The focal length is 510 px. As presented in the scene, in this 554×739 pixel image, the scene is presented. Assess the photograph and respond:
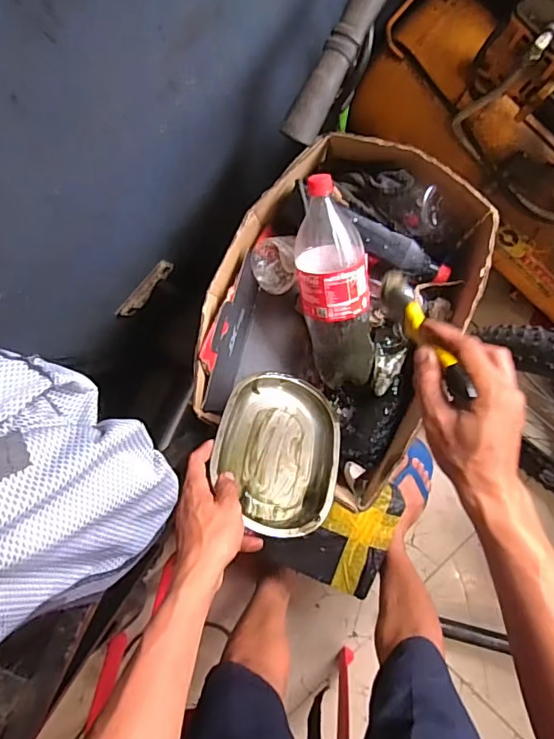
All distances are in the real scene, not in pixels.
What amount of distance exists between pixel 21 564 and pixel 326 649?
3.377ft

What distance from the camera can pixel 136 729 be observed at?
1.251 feet

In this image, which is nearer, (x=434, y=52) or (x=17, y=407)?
(x=17, y=407)

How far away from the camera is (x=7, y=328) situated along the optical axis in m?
0.565

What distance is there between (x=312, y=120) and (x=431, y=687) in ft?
2.282

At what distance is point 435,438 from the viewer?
415 mm

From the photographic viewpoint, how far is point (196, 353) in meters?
0.675

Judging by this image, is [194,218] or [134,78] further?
[194,218]

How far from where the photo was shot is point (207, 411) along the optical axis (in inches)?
28.26

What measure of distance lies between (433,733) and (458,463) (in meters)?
0.375

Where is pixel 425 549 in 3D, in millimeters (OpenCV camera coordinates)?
(337, 403, 1151)

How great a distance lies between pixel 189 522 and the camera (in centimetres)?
50.2

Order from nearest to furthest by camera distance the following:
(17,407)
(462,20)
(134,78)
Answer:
(17,407) < (134,78) < (462,20)

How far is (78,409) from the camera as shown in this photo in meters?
0.436

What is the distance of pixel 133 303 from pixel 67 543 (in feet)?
1.739

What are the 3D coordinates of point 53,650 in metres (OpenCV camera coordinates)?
(-0.200, 0.251, 0.477)

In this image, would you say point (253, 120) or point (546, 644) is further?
point (253, 120)

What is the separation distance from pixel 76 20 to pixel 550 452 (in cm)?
105.2

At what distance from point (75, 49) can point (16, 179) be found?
113mm

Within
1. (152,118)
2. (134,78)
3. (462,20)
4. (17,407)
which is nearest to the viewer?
(17,407)

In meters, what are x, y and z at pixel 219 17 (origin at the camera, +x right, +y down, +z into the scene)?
(-0.051, -0.318, 0.440)

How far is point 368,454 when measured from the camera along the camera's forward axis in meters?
0.738

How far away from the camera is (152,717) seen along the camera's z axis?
39.1 centimetres
